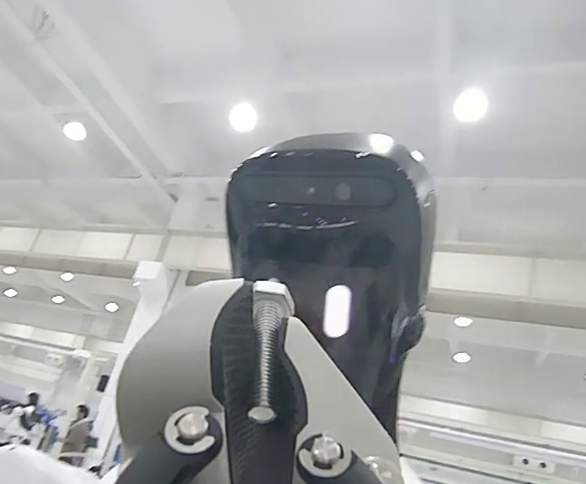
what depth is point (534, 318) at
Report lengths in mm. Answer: 5812 millimeters from the camera.
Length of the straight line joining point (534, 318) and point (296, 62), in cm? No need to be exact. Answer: ~398 centimeters
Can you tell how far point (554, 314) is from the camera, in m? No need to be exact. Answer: I'd estimate 5.69 meters.
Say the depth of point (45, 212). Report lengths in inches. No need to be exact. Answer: Its depth is about 276 inches.
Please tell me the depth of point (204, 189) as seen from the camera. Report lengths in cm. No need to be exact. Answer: The camera is 611 centimeters from point (204, 189).
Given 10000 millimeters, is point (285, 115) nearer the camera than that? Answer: Yep.
